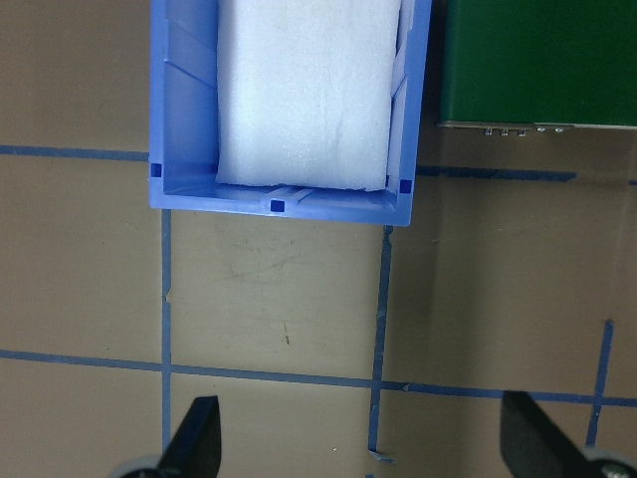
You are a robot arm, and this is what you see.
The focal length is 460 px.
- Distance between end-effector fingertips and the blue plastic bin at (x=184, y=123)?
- The blue plastic bin is 29.8 centimeters away.
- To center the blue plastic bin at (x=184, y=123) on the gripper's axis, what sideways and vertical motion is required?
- You'd move 12.7 centimeters left and 12.8 centimeters up.
